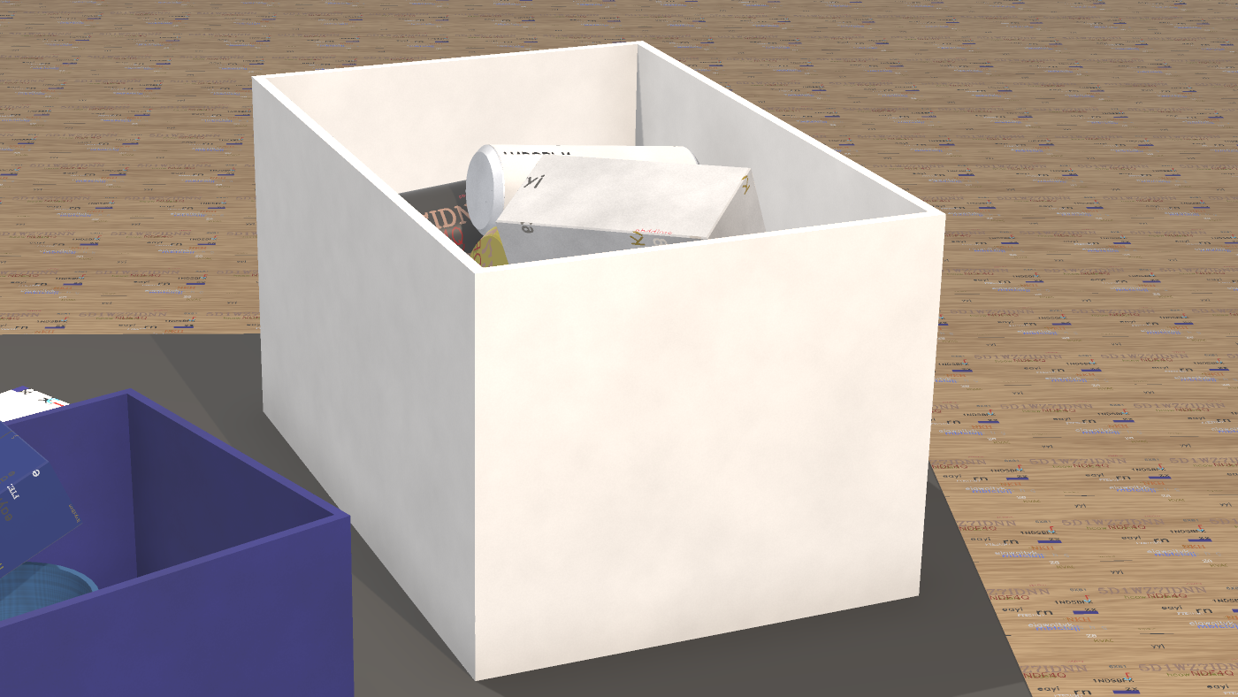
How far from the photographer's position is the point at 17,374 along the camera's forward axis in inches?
64.84

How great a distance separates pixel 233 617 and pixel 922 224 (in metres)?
0.409

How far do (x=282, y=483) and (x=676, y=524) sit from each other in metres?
0.212

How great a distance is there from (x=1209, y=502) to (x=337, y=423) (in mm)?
1773

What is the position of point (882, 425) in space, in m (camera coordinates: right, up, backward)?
(0.139, -0.041, -1.325)

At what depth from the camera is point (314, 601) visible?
1.175 m

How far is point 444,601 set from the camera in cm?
130.5

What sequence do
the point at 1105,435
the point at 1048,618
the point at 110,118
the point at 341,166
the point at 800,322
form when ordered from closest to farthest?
the point at 800,322, the point at 341,166, the point at 1048,618, the point at 1105,435, the point at 110,118

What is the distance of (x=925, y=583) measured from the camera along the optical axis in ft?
4.556

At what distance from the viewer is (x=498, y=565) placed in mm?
1257

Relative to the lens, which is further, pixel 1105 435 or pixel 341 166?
pixel 1105 435

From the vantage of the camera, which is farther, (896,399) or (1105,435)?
(1105,435)

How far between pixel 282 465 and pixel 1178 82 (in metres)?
3.542

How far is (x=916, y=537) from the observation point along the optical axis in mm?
1360

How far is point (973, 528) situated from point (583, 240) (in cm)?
168.8

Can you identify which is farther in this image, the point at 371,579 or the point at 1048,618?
the point at 1048,618

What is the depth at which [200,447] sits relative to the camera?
49.62 inches

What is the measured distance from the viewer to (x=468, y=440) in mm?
1236

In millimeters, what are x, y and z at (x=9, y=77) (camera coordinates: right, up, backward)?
(-1130, 502, -4643)

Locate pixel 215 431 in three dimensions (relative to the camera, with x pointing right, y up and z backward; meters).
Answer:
(-0.252, -0.052, -1.566)

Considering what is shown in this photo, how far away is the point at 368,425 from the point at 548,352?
0.198 metres

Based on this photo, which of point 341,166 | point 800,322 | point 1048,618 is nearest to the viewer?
point 800,322

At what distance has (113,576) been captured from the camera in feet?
4.385
